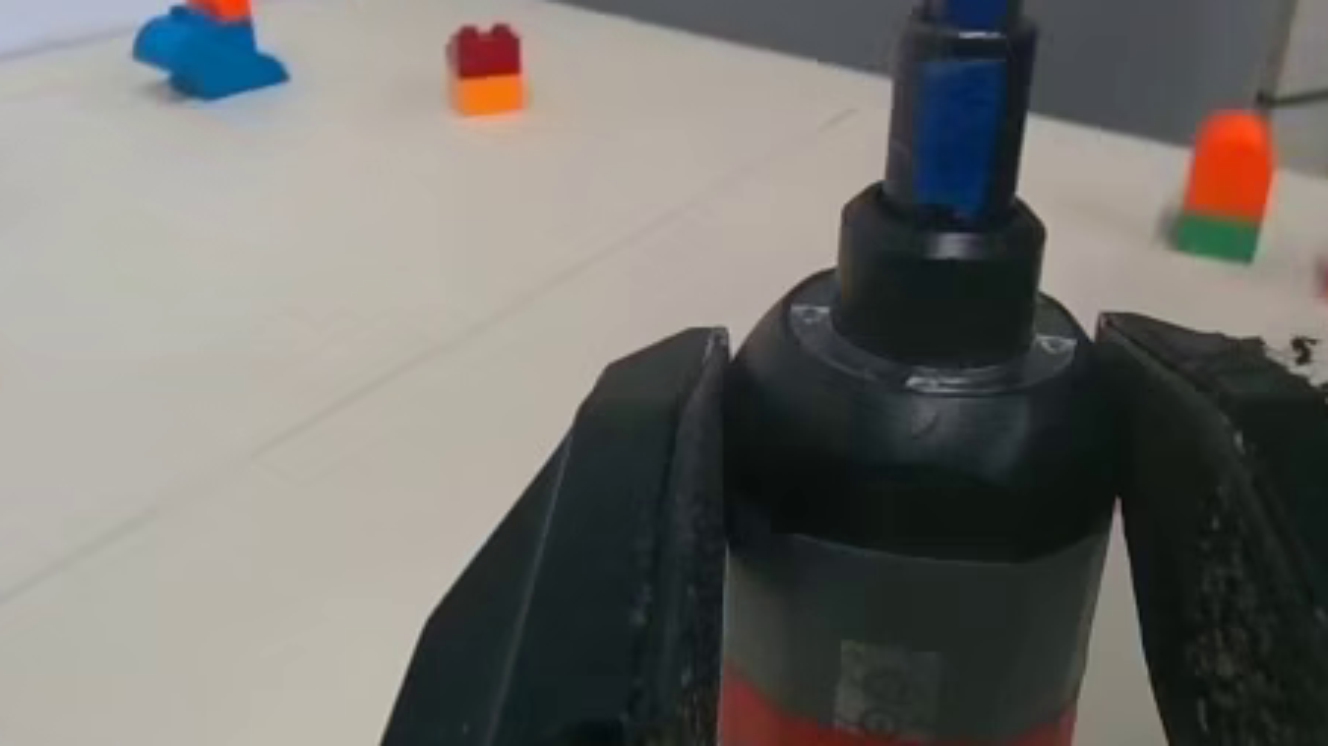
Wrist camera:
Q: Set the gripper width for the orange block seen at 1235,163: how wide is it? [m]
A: 0.032
